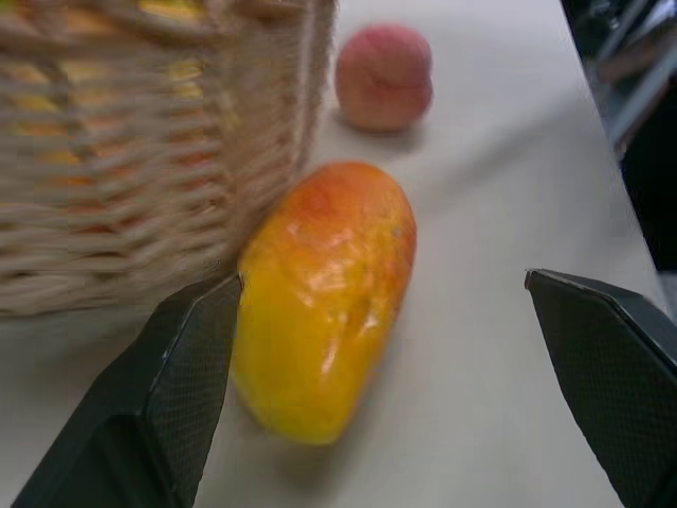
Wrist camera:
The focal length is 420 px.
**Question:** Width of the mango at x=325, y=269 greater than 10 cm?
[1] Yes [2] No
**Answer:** [2]

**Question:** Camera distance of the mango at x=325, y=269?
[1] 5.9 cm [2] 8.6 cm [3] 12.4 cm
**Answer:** [3]

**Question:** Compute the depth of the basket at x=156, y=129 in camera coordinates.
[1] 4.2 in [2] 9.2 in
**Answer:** [1]

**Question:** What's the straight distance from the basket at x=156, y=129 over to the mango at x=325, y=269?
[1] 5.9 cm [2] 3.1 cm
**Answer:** [1]

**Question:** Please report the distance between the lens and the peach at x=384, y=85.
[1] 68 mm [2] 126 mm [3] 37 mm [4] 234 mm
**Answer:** [4]

